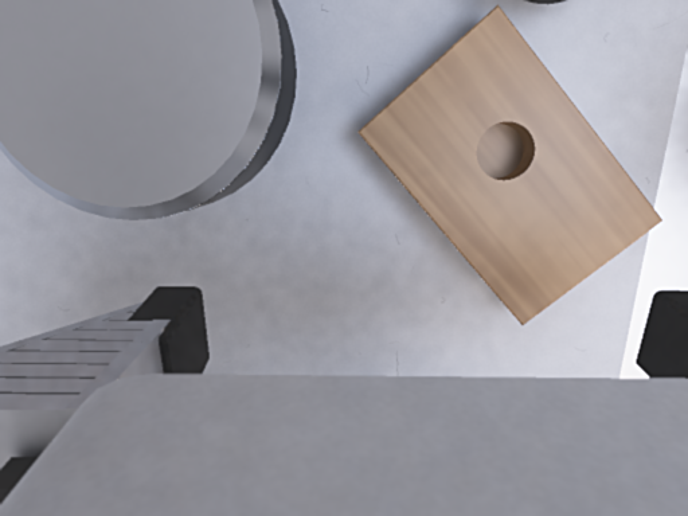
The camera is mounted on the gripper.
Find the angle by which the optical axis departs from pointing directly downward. 13 deg
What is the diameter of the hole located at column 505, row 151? 0.7 inches
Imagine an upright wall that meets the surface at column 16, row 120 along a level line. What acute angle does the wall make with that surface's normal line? 0 deg
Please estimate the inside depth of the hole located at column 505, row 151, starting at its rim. 0.4 inches
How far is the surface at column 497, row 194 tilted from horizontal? 0 deg
